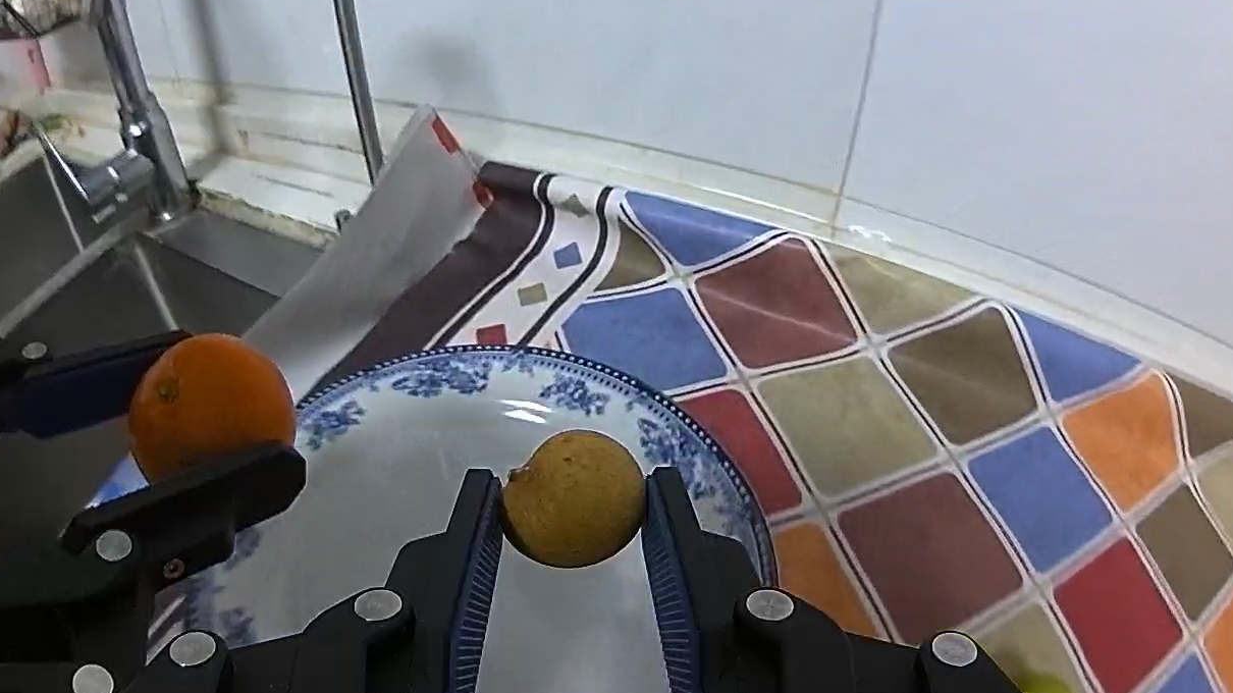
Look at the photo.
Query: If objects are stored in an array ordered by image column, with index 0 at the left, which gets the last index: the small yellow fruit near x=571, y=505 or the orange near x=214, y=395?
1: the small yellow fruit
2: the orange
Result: 1
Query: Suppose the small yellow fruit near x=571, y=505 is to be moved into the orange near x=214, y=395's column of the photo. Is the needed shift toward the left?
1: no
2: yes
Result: 2
